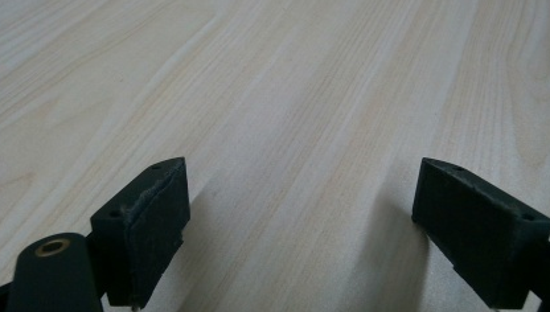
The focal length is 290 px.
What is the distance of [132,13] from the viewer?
15.5 cm

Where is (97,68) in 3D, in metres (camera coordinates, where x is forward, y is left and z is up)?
(0.136, 0.085, 0.042)

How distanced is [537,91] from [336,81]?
0.301 ft

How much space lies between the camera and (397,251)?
0.097 metres

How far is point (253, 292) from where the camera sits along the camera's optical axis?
0.091 meters

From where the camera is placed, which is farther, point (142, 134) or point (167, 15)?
point (167, 15)

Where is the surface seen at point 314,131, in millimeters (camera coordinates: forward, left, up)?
(120, -16, 10)

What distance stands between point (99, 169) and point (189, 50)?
7.0 centimetres

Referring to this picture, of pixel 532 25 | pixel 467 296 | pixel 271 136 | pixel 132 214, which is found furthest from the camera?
pixel 532 25

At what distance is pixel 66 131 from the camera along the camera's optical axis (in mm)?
119

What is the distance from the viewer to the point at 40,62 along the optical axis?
5.43 inches

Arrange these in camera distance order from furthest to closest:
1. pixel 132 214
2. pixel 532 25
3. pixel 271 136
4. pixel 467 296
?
pixel 532 25 → pixel 271 136 → pixel 467 296 → pixel 132 214

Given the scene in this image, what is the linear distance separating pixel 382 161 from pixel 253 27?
0.316 ft

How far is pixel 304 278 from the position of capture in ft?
0.306

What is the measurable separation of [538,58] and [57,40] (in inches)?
9.52

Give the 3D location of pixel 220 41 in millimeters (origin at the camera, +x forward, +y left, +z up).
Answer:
(145, 28, 58)

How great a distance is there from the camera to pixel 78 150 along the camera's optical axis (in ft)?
0.378

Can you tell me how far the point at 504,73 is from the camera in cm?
13.5

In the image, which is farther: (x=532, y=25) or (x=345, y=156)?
(x=532, y=25)

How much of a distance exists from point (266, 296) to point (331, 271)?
0.074 ft

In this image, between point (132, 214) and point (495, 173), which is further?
point (495, 173)

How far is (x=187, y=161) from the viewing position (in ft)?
0.370

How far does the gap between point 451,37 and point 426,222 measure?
0.357 feet
